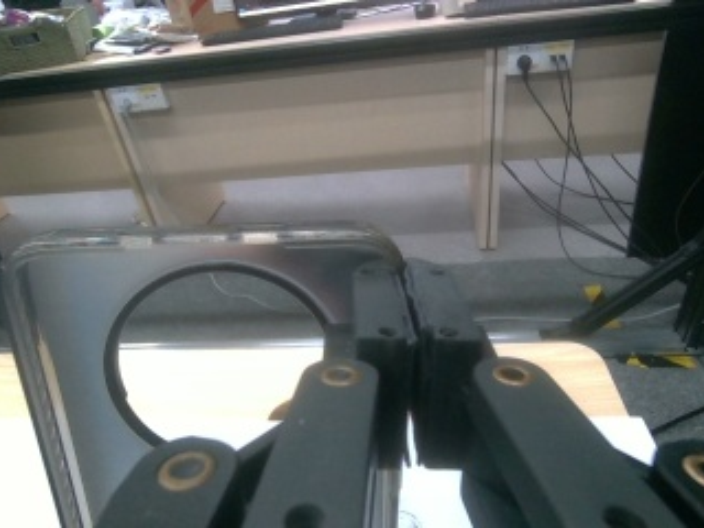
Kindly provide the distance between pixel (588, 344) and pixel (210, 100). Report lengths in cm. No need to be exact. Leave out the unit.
130
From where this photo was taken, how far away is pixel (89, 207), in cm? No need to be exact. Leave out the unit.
239
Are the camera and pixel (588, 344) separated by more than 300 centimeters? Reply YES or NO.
NO
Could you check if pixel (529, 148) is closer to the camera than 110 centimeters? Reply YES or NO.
NO
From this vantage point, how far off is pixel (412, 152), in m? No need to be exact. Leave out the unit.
1.56
